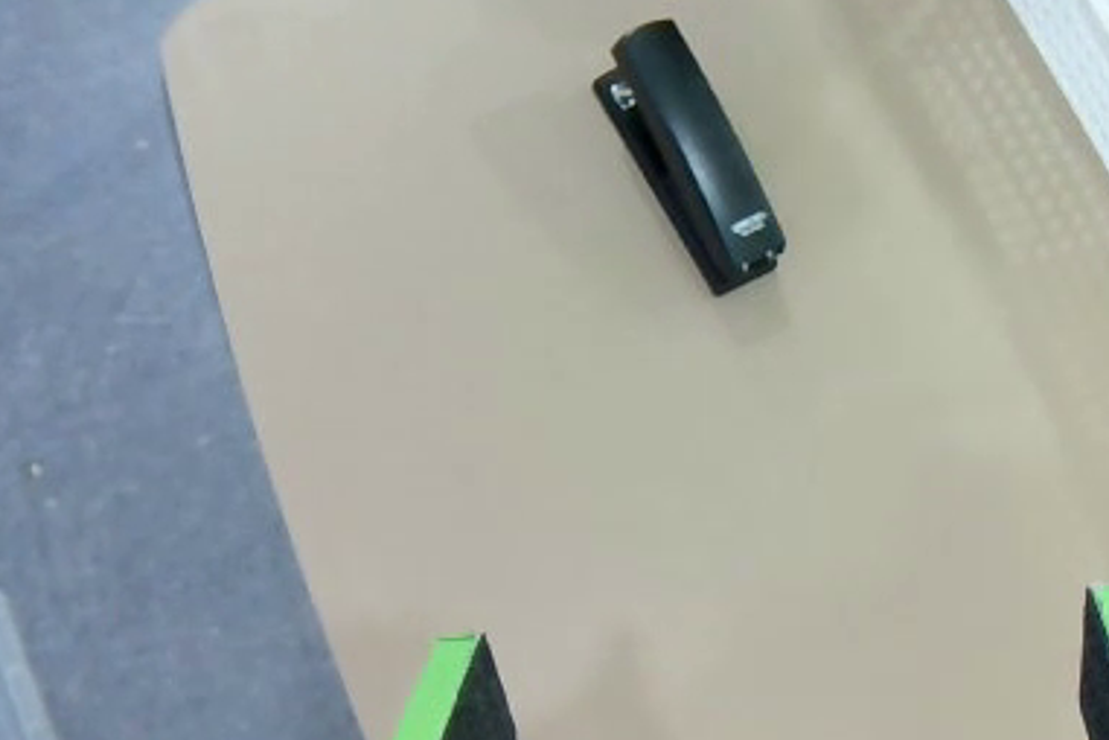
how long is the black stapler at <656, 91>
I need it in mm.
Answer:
Maybe 116 millimeters.
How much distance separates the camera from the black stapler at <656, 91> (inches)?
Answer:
It's about 17.2 inches away.
